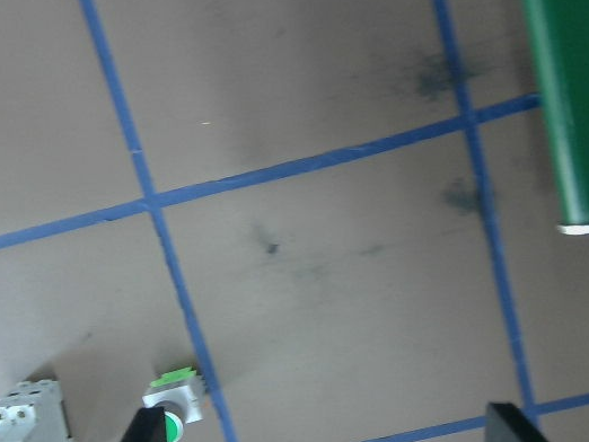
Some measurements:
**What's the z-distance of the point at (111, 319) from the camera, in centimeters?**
The depth is 41.5 cm.

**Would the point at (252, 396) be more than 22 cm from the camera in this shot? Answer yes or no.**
Yes

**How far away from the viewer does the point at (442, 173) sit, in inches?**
15.3 in.

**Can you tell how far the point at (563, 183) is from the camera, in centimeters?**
32.4 cm from the camera.

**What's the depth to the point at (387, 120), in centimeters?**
Roughly 38.3 cm.

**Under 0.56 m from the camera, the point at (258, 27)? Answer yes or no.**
Yes

